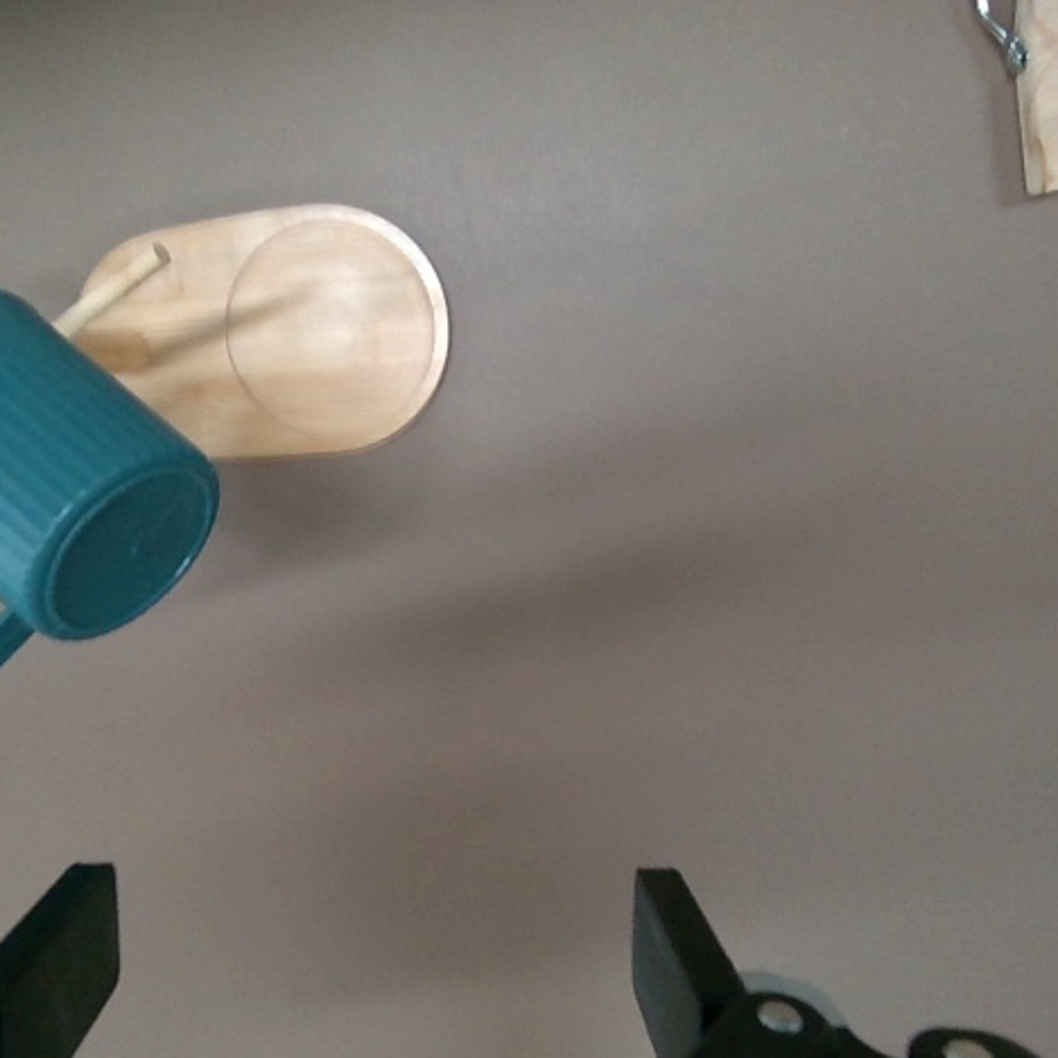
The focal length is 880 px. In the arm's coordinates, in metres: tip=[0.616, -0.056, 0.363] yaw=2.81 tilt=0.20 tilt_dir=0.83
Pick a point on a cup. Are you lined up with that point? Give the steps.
Cup: pixel (12, 475)
Going straight down, the gripper lands at: (465, 489)
Offset right in the image: about -0.123 m
Offset up in the image: about 0.058 m
Image right, in the arm's axes = (cos(yaw), sin(yaw)) = (cos(2.81), sin(2.81)) = (-0.946, 0.326)
Image up, in the arm's axes = (-sin(yaw), cos(yaw)) = (-0.326, -0.946)
Move = offset right * image right + offset up * image up = -0.123 * (-0.946, 0.326) + 0.058 * (-0.326, -0.946) = (0.097, -0.095) m
Target = tip + move = (0.616, -0.056) + (0.097, -0.095) = (0.713, -0.151) m
Distance to move = sqrt(0.097^2 + (-0.095)^2) = 0.136 m
Lined up (within 0.02 m)? 0.136 >= 0.02, so no
